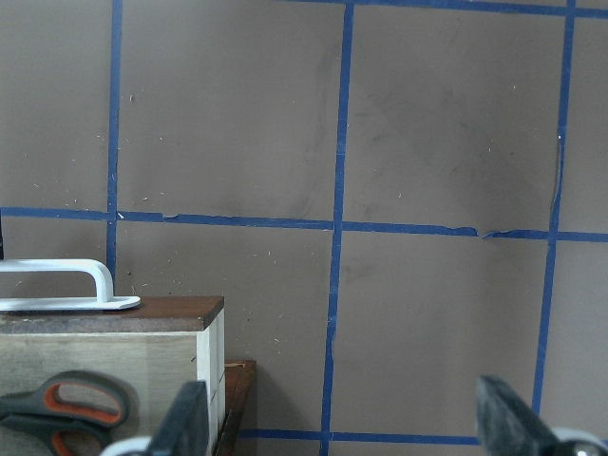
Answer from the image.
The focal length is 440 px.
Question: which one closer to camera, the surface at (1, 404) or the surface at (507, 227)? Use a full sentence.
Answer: Comparing the surface at (1, 404) with the surface at (507, 227), the nearer to the camera is the surface at (1, 404).

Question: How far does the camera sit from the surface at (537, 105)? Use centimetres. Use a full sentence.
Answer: The photo places the surface at (537, 105) at a depth of 47.3 centimeters.

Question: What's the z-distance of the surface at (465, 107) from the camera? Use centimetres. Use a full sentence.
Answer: The range from the camera to the surface at (465, 107) is 47.2 centimeters.

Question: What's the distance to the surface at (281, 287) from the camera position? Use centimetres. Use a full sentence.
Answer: The surface at (281, 287) is at a depth of 48.4 centimeters.

